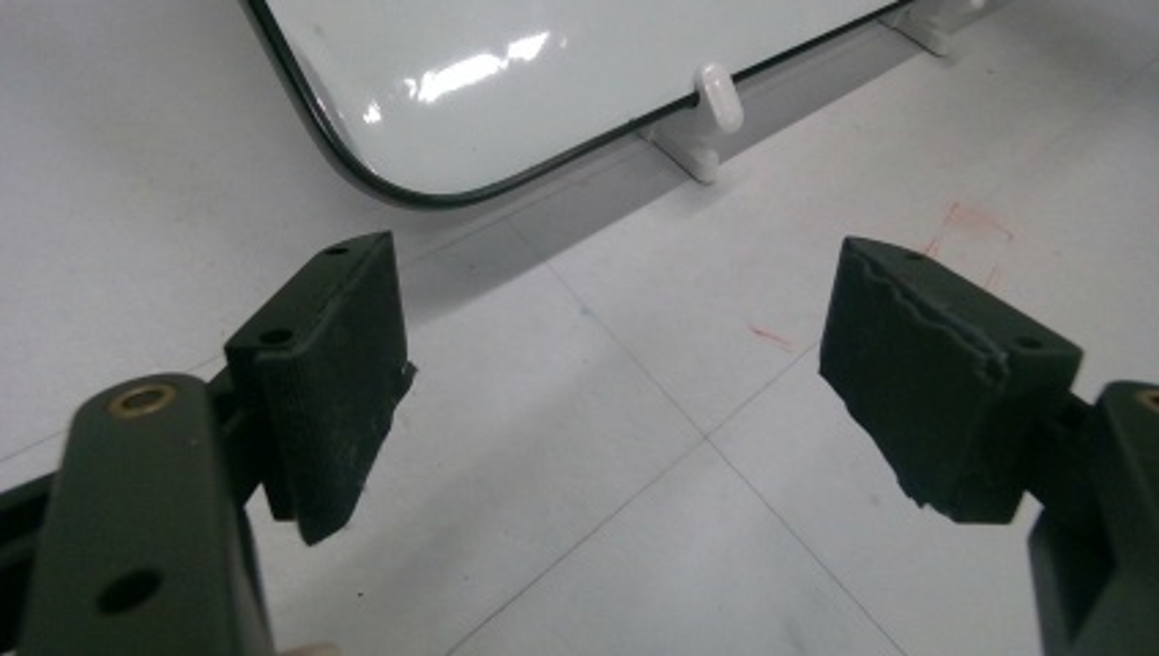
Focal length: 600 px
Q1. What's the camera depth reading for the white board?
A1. 14.8 centimetres

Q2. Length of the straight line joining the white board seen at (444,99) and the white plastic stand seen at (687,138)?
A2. 9.2 centimetres

